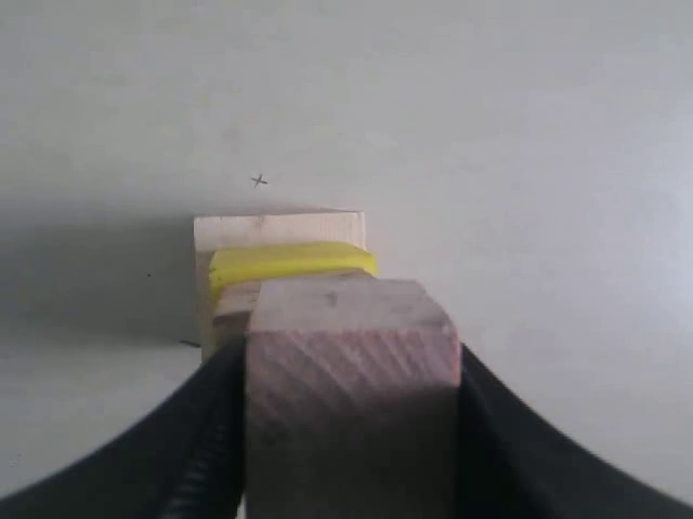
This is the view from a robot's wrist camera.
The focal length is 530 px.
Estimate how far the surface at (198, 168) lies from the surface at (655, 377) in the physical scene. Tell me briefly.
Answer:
About 34.5 cm, straight-line.
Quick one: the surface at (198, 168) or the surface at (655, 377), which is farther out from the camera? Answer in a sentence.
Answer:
The surface at (655, 377) is the farther one.
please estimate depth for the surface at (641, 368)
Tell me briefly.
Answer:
Close to 38.1 cm.
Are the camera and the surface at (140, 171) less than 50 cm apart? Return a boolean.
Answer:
true
